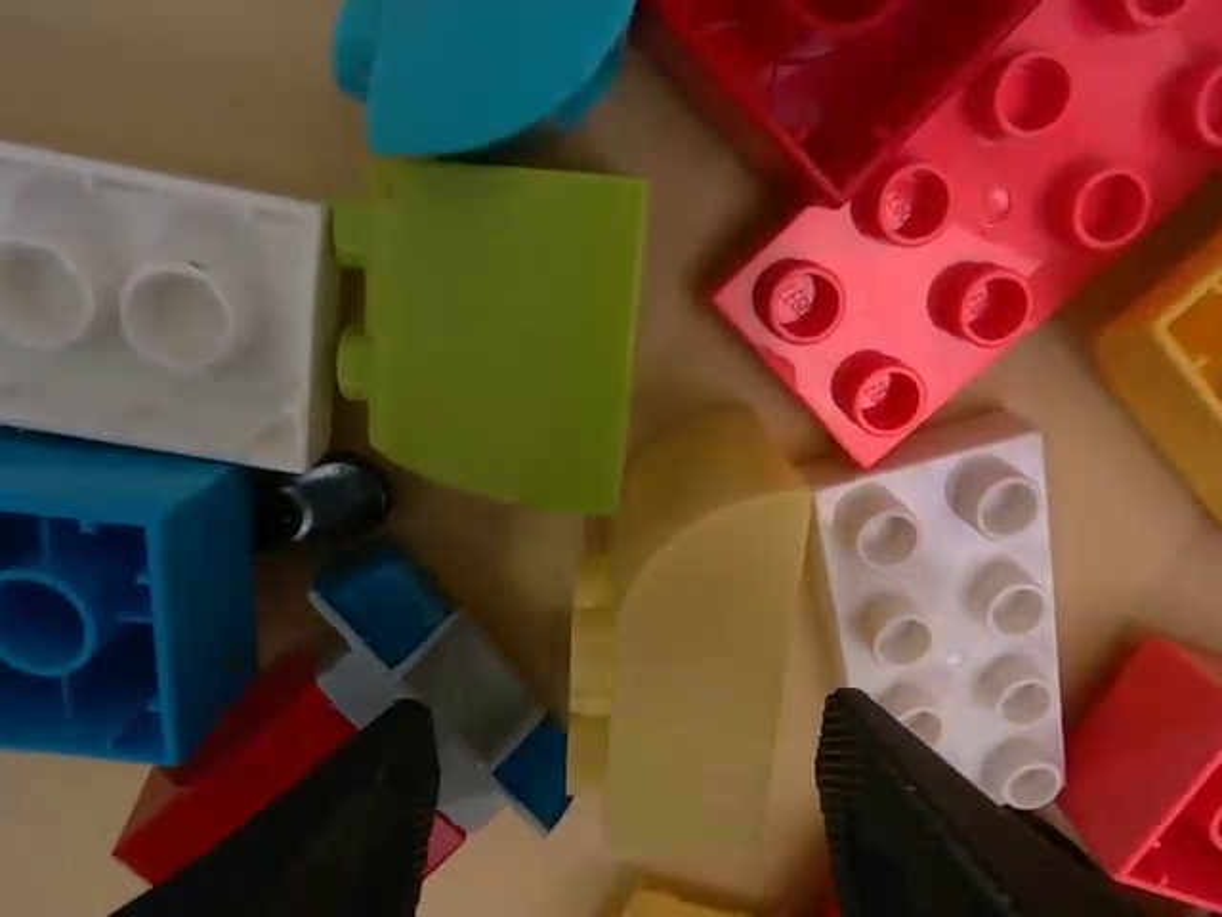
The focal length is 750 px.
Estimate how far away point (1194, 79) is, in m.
0.083
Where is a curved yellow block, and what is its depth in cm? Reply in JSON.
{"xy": [707, 640], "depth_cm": 8.1}
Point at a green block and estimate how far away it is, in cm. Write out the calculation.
Location: (506, 335)
Edges: (465, 489), (492, 167)
Size in pixels = sqrt((492 - 465)^2 + (489 - 167)^2) = 323 px
True size: about 3.2 cm
Depth = focal length * true size / size in pixels = 750 * 3.2 / 323 = 7.4 cm
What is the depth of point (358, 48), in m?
0.063
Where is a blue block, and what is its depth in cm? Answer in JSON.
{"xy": [115, 614], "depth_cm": 8.4}
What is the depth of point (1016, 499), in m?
0.102
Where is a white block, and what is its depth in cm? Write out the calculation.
Location: (946, 614)
Edges: (839, 633), (1052, 617)
Size in pixels = sqrt((1052 - 839)^2 + (633 - 617)^2) = 214 px
True size: about 3.0 cm
Depth = focal length * true size / size in pixels = 750 * 3.0 / 214 = 10.5 cm
